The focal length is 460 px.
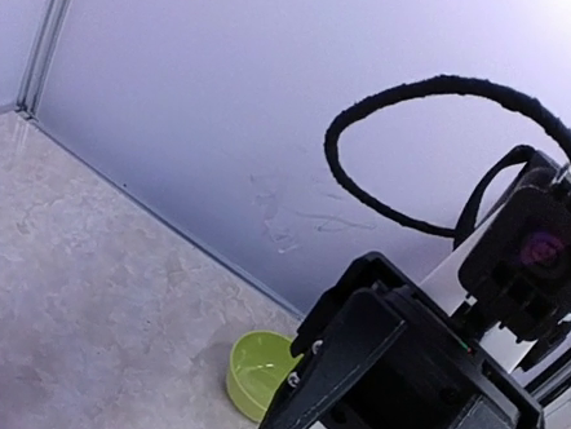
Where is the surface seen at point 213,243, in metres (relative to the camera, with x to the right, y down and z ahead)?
(-0.117, 0.047, 0.740)

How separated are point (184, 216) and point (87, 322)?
1.028 feet

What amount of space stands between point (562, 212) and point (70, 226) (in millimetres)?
565

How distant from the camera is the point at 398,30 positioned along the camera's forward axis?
0.54m

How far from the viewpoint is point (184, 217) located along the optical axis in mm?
740

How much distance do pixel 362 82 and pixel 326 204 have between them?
0.18 meters

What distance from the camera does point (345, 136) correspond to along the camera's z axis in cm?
61.4

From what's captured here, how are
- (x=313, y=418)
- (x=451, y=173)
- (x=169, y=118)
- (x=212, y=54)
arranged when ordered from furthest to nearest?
(x=169, y=118) > (x=212, y=54) > (x=451, y=173) > (x=313, y=418)

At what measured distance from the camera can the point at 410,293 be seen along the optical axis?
163 millimetres

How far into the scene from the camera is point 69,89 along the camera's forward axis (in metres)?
0.72

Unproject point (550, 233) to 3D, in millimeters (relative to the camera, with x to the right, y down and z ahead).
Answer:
(69, 4, 105)

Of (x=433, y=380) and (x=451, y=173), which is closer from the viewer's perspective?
(x=433, y=380)

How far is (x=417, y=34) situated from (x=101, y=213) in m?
0.48

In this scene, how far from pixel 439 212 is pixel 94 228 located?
467 mm

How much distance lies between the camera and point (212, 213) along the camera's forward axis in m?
0.72

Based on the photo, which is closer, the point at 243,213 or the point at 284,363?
the point at 284,363

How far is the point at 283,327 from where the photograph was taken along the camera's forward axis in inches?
23.95

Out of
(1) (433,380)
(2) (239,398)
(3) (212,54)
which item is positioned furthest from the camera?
(3) (212,54)

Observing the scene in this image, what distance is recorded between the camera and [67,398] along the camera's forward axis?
1.214 feet

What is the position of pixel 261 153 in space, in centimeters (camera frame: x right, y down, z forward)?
(-3.4, -8.9, 66.0)

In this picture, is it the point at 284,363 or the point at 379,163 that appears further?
the point at 379,163

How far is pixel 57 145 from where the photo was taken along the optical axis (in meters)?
0.67

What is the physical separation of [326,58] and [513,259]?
0.52m
